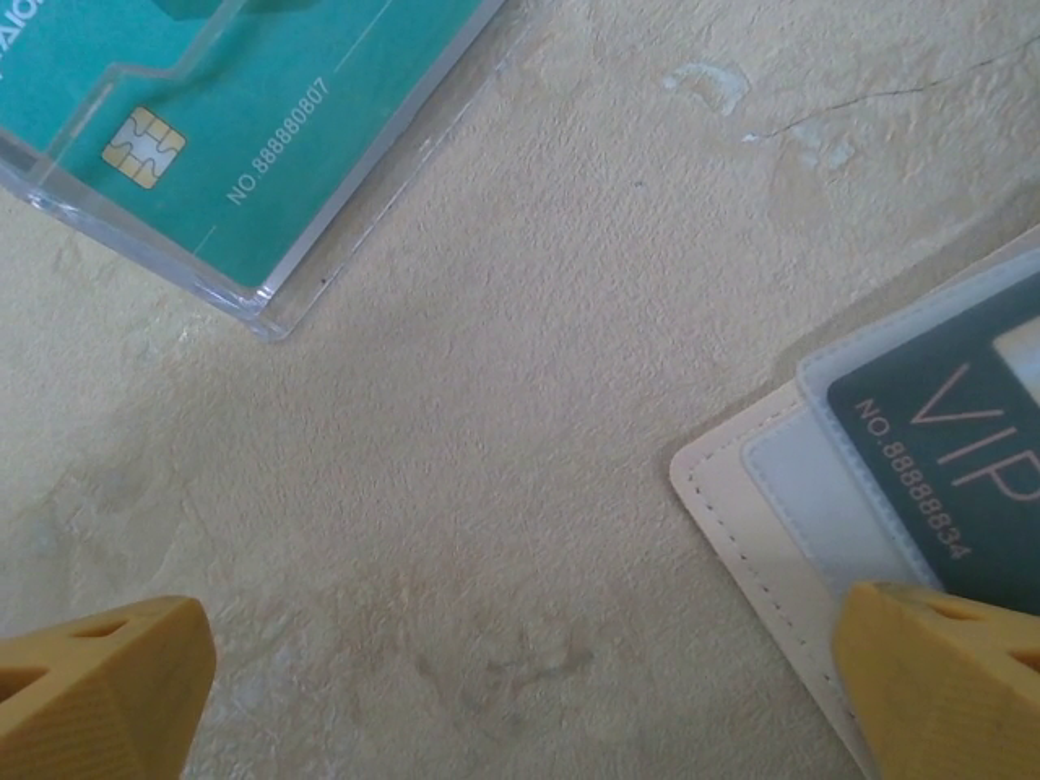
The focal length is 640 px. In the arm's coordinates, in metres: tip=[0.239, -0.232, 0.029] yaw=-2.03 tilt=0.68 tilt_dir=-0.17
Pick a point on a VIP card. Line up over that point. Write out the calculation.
VIP card: pixel (959, 431)
Going straight down, the gripper lands at: (538, 603)
Gap right in the picture ~ 0.065 m
Gap up in the picture ~ 0.027 m
Picture right, in the arm's axes = (cos(yaw), sin(yaw)) = (cos(-2.03), sin(-2.03)) = (-0.443, -0.896)
Picture up, in the arm's axes = (-sin(yaw), cos(yaw)) = (0.896, -0.443)
Move = gap right * picture right + gap up * picture up = 0.065 * (-0.443, -0.896) + 0.027 * (0.896, -0.443) = (-0.005, -0.070) m
Target = tip + move = (0.239, -0.232) + (-0.005, -0.070) = (0.234, -0.302) m
Length of the move = sqrt((-0.005)**2 + (-0.070)**2) = 0.070 m
Lined up already (within 0.02 m)? 0.070 >= 0.02, so no
